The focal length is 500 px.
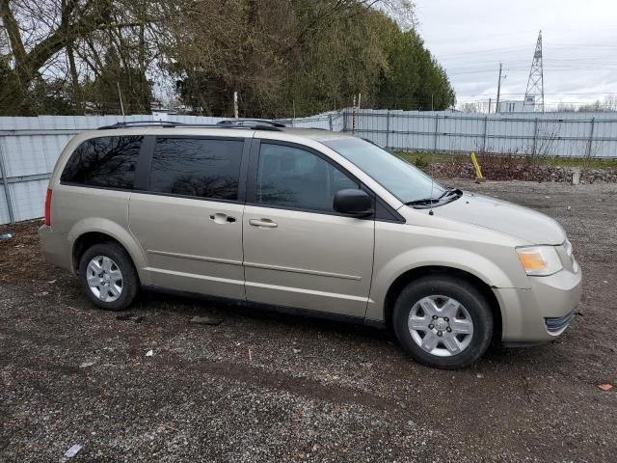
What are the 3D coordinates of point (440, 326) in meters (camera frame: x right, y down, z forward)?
(0.96, 0.69, 3.64)

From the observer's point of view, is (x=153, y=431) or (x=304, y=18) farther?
(x=304, y=18)

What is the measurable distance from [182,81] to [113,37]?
6225mm

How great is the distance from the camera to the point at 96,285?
4.95 m

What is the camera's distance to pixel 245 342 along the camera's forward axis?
4.20 m

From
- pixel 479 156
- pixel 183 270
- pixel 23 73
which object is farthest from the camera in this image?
pixel 479 156

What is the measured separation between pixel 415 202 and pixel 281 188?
1.08m

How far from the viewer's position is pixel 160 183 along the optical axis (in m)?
4.54

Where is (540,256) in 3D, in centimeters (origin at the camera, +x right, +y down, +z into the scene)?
(162, 17, 348)

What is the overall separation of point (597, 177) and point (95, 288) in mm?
16392

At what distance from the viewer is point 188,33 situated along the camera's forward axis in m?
10.1

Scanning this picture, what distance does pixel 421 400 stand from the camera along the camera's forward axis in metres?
3.31

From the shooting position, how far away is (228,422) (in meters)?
3.07

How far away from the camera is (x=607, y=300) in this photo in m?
5.13

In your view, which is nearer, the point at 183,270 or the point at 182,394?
the point at 182,394

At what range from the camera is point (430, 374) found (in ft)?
11.9

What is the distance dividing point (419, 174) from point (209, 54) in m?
7.38

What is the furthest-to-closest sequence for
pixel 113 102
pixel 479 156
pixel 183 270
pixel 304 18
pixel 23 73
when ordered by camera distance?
pixel 304 18
pixel 479 156
pixel 113 102
pixel 23 73
pixel 183 270

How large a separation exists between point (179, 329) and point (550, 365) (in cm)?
309

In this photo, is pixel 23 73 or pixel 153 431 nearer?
pixel 153 431

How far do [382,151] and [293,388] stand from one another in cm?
239

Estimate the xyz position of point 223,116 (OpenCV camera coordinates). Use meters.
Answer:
(-3.34, -4.51, 19.53)

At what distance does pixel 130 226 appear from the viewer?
4.61m
